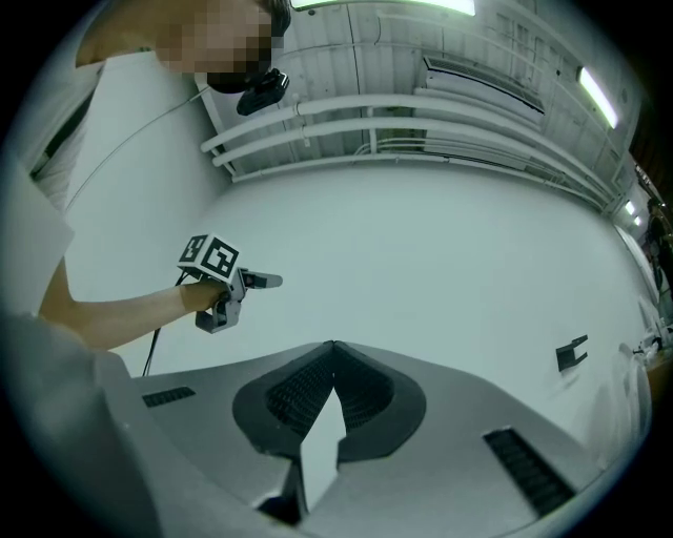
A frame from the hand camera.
the spot at pixel (345, 311) camera depth - 534 mm
camera-nearest of the spot at pixel (206, 156) and the spot at pixel (303, 231) - the spot at pixel (303, 231)
spatial distance the spot at pixel (227, 216) to the spot at pixel (268, 181) - 479 mm
depth reading for the spot at pixel (210, 161) - 1036 mm
